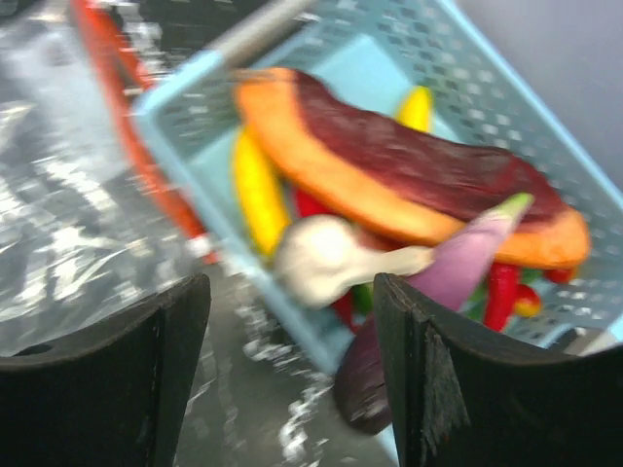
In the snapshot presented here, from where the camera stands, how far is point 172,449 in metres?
0.108

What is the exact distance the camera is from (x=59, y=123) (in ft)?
1.019

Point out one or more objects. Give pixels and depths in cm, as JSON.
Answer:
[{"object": "yellow banana", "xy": [258, 190], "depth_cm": 27.2}, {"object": "basket", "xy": [506, 92], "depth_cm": 24.9}, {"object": "red chilli pepper", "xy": [501, 293], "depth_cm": 26.8}, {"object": "purple aubergine", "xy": [438, 282], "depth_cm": 20.8}]

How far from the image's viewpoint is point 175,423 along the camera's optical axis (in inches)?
4.33

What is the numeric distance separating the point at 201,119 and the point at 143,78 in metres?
0.092

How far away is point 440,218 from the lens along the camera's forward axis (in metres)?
0.244

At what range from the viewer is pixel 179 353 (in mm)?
113

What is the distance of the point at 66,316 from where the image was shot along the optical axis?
292 millimetres

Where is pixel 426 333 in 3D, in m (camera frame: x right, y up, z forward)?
(0.026, -0.022, 0.088)

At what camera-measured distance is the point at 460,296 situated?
0.211m

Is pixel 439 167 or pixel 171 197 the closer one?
pixel 439 167

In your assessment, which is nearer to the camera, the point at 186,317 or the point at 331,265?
the point at 186,317

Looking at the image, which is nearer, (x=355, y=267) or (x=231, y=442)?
(x=355, y=267)

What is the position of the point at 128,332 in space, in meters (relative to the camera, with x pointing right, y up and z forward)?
(-0.042, -0.022, 0.086)

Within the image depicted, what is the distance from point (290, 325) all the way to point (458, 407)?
0.506 ft

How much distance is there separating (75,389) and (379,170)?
8.49 inches

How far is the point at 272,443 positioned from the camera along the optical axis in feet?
0.947

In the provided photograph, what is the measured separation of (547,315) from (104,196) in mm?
350
